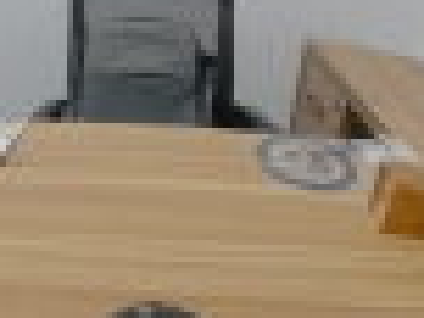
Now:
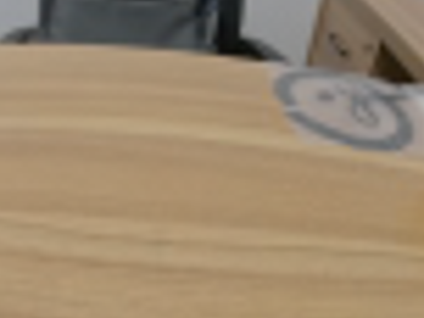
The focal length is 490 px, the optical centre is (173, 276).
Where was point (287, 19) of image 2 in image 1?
[272, 85]
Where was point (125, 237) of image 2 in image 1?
[164, 249]
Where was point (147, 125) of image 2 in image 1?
[171, 182]
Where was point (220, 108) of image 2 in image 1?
[218, 169]
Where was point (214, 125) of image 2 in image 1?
[215, 180]
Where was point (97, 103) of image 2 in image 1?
[136, 167]
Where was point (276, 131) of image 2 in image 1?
[256, 182]
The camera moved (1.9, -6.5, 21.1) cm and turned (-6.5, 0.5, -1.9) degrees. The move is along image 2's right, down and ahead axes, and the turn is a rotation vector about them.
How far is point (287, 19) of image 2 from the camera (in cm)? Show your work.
In image 1: (272, 85)
Lens distortion: too large to triangulate
Depth by eye ≈ 149.1 cm
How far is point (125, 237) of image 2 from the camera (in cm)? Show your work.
In image 1: (164, 249)
Lens distortion: small
Without the rotation = (164, 249) rotated by (6.5, -0.5, 1.9) degrees = (161, 192)
Shift in y = 192 - 237 = -45 px
Pixels from centre = 192 - 276 = -84 px
Depth = (focal length · move down - pixels from centre · move ahead) / shift = (490 · (-6.5) - (-84) · 21.1) / (-45) = (-3185 - (-1772.4)) / (-45) = -1412.6 / (-45) = 31.4 cm
